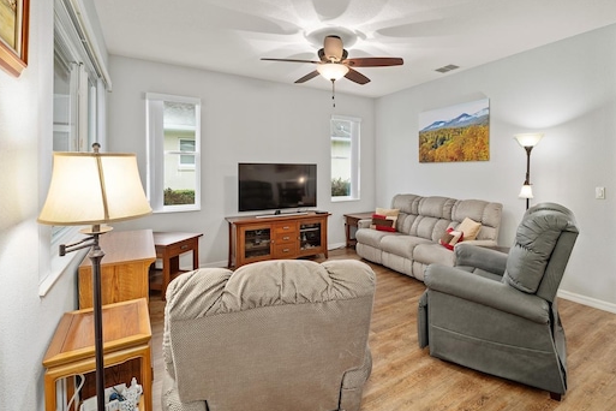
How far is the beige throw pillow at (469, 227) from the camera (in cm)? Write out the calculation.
Edges: (457, 225), (478, 234)
Real size ≈ 27.3 cm
Size in the image = √((478 − 457)² + (234 − 225)²) = 23 px
Focal length ≈ 320 px
Depth = focal length × real size ÷ size in the image = 320 × 27.3 ÷ 23 = 379.8 cm
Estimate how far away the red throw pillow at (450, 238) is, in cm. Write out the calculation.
Edges: (456, 230), (446, 248)
Real size ≈ 25.2 cm
Size in the image = √((456 − 446)² + (248 − 230)²) = 21 px
Depth = focal length × real size ÷ size in the image = 320 × 25.2 ÷ 21 = 384.0 cm
